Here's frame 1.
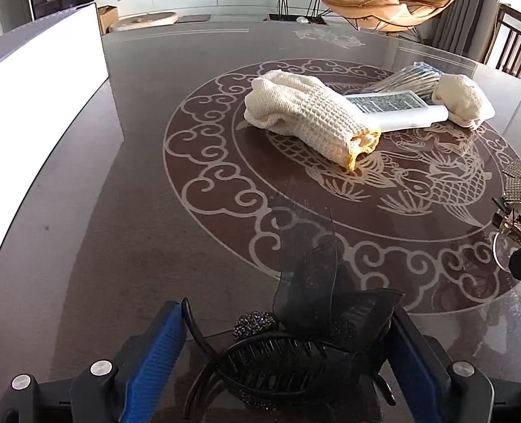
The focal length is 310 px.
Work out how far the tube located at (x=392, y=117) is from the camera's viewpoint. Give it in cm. It's 23.3 cm away.
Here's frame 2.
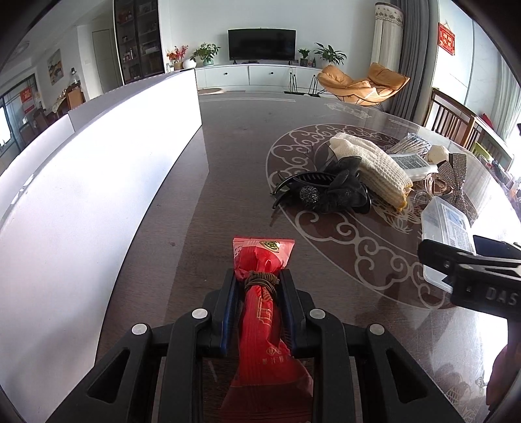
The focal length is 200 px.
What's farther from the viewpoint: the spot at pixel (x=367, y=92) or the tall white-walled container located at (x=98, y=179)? The spot at pixel (x=367, y=92), it's more distant.
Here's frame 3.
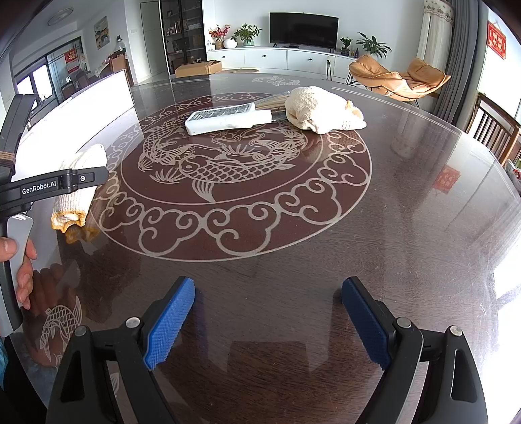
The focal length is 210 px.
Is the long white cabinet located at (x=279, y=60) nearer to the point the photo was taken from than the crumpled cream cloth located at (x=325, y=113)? no
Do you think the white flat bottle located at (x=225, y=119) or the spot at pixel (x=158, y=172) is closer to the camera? The spot at pixel (x=158, y=172) is nearer.
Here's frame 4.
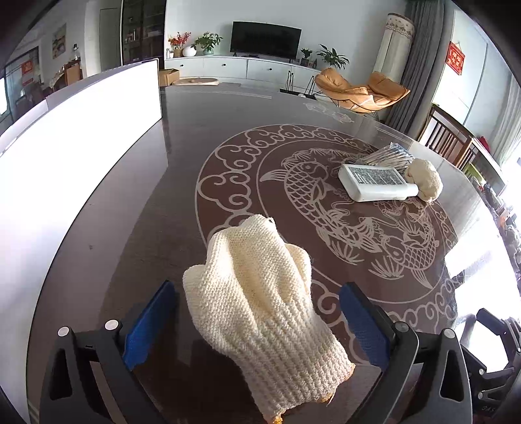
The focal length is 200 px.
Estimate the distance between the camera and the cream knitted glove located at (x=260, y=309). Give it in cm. Roughly 7.9 cm.
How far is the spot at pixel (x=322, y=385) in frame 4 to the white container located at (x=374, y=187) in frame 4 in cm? About 18.2 cm apart.
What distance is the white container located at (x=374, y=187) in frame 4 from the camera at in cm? 17.7 cm from the camera.
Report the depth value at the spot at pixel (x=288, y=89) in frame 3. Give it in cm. Somewhere near 34.8 cm.
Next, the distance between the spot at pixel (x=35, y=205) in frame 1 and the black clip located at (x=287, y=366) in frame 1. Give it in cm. About 20.8 cm apart.
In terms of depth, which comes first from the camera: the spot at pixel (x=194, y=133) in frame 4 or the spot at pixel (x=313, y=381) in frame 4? Going with the spot at pixel (x=313, y=381) in frame 4.
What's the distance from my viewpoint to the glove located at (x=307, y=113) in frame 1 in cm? Looks like 19.9 cm.
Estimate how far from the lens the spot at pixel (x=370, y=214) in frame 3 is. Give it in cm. Depth: 14.7 cm.
